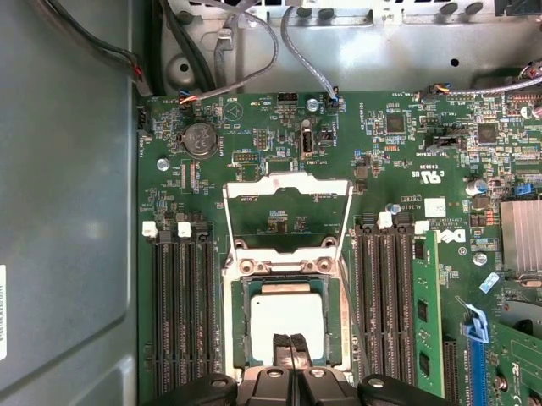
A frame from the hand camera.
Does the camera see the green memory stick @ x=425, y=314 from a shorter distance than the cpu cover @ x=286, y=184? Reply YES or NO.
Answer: NO
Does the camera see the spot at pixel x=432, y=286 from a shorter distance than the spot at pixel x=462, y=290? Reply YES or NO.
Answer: YES
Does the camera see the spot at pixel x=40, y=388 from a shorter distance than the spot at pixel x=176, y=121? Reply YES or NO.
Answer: YES
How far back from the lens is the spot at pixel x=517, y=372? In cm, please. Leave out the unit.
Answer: 17
